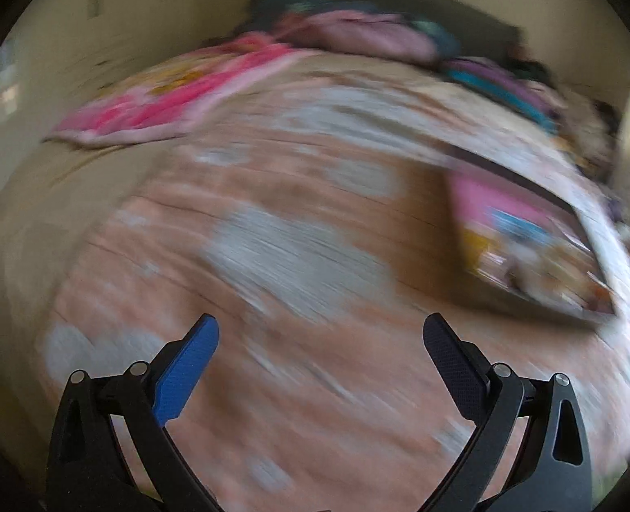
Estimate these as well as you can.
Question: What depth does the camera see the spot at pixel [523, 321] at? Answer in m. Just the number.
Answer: 0.166

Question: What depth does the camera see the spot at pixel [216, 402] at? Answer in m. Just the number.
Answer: 0.133

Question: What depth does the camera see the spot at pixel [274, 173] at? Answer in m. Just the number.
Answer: 0.261

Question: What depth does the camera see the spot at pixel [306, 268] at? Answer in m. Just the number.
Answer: 0.192

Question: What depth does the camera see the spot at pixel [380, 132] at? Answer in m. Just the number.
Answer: 0.342

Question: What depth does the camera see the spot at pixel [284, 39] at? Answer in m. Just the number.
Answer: 0.835

